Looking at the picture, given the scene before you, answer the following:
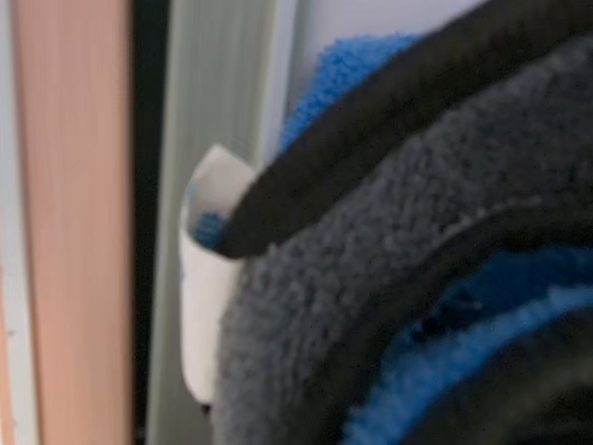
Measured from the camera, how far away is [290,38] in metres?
0.096

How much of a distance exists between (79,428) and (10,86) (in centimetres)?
7.4

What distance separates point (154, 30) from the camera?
95 mm

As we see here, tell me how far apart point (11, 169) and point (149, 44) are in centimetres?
3.4

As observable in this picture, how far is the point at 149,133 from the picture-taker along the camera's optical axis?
0.339ft

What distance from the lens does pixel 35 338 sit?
0.364 ft

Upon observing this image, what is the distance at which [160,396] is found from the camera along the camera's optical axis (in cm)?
12.3

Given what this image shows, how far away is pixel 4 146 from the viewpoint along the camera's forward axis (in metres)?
0.094

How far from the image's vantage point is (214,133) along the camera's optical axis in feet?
0.334

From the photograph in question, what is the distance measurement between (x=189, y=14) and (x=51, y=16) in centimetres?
2.3

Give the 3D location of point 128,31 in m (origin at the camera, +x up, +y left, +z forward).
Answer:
(0.034, 0.031, 0.091)

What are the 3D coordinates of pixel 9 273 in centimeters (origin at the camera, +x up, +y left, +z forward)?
(-0.9, 5.7, 10.5)

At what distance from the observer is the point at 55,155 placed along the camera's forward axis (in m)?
0.096

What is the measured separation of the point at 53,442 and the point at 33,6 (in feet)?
0.293

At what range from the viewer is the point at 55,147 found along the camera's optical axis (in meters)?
0.096

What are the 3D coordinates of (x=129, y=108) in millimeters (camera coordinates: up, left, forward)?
(21, 33, 98)

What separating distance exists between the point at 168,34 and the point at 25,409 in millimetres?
83
